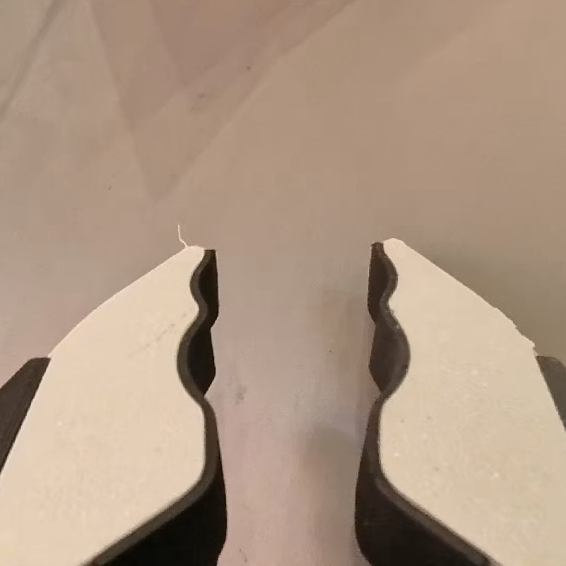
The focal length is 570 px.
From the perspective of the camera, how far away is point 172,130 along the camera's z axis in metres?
0.213

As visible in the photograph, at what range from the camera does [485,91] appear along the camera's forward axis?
155 mm

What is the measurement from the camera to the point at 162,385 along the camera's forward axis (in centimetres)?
8.6

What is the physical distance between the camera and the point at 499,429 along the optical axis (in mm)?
78

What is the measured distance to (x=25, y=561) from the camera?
0.206 feet

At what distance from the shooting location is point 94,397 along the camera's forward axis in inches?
3.33

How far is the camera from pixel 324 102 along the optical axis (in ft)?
0.596

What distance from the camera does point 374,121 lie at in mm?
170
